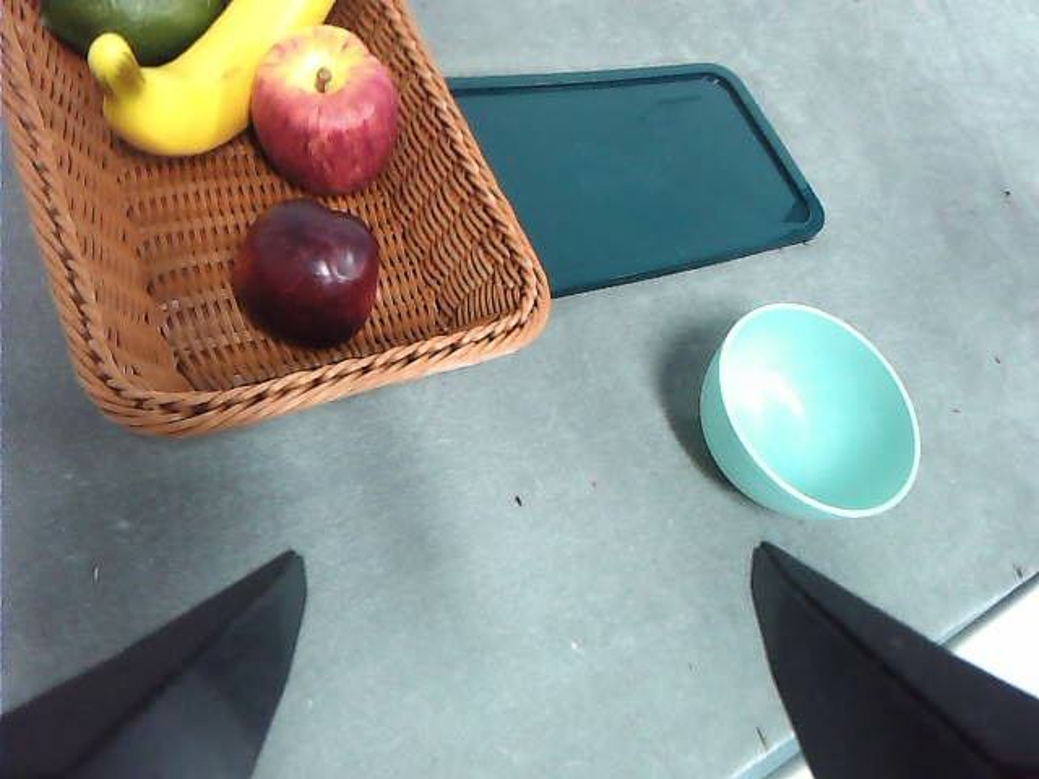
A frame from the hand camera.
Query: Is the width of the red apple above 20 cm? Answer yes or no.
Result: no
Query: How far is the yellow banana at column 203, row 83 located from the wicker basket at column 473, row 228? Roughly is fine.
Result: approximately 14 cm
Query: How far from the red apple at column 327, row 109 is the dark maroon plum at column 306, row 270? Roughly is fine.
Result: approximately 8 cm
